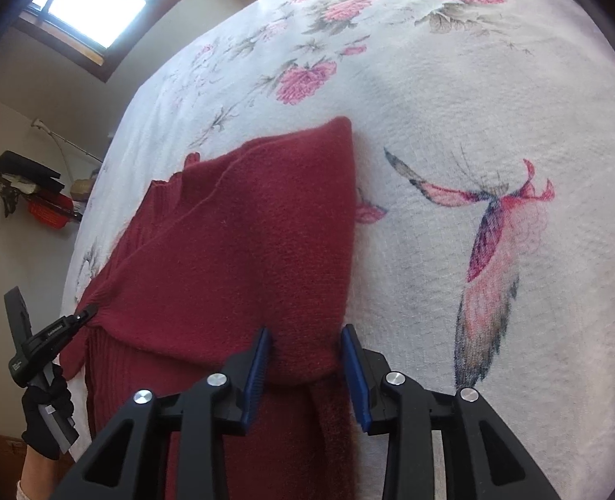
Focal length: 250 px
Distance between point (240, 370) and point (263, 184) please
Give it in inches. Digits only.
4.5
Identify whichever of point (240, 370) and point (233, 114) lies farther from the camera.
point (233, 114)
Point (492, 366) or point (263, 184): which one is nearer the camera?
point (492, 366)
Work out how far point (394, 406) is from the camera's viewpoint. Give it in inches. Digits only.
2.6
